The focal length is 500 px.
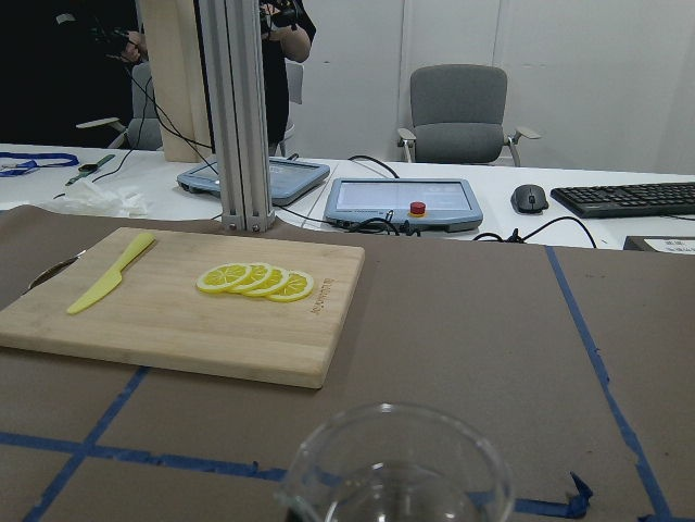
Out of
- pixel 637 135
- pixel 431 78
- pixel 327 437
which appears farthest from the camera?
pixel 637 135

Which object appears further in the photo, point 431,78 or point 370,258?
point 431,78

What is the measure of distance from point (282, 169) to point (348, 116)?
1.417 meters

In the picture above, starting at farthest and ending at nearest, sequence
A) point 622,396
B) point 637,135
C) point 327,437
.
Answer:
point 637,135 > point 622,396 > point 327,437

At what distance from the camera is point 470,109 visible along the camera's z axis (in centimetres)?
224.8

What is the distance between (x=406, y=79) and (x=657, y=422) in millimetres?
2223

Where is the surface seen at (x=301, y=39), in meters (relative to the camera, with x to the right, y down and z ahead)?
(-0.149, -0.687, 1.573)

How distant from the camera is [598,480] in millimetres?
341

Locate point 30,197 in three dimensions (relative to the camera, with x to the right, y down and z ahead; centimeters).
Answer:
(-69.7, -13.6, 109.9)

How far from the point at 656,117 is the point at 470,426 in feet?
8.124

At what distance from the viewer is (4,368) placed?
441 millimetres

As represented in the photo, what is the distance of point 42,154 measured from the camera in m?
1.385

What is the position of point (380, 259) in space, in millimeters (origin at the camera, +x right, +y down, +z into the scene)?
(40, 0, 625)

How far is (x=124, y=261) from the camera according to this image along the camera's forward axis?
1.870 feet

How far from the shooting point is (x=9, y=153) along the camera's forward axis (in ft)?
4.566

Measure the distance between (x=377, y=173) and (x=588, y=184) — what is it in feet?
1.619

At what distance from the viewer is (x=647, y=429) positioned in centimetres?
38.2

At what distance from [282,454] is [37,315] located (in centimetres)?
29.1

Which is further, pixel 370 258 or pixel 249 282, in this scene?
pixel 370 258

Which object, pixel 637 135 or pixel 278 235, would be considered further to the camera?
pixel 637 135

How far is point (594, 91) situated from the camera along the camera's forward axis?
2.303 metres

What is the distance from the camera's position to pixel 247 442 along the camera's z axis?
37.0cm

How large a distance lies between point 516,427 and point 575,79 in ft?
7.603
